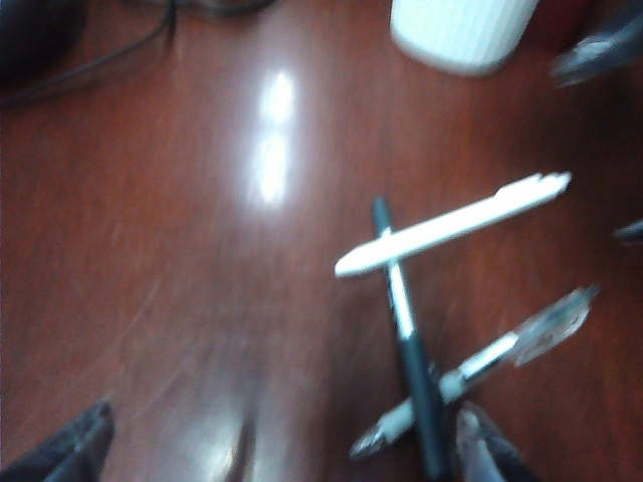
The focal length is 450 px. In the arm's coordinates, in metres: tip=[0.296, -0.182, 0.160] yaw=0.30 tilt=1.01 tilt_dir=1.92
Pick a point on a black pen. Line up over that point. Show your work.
Black pen: at (407, 342)
Where the gripper would land: (324, 461)
Error right in the picture ~ 0.037 m
Error up in the picture ~ 0.046 m
Picture right, in the arm's axes = (cos(yaw), sin(yaw)) = (cos(0.30), sin(0.30)) = (0.955, 0.296)
Picture up, in the arm's axes = (-sin(yaw), cos(yaw)) = (-0.296, 0.955)
Move = error right * picture right + error up * picture up = 0.037 * (0.955, 0.296) + 0.046 * (-0.296, 0.955) = (0.022, 0.055) m
New position = tip + move = (0.296, -0.182) + (0.022, 0.055) = (0.318, -0.127) m
Distance to move = sqrt(0.022**2 + 0.055**2) = 0.059 m
Lined up before the move (within 0.02 m)? 0.059 >= 0.02, so no
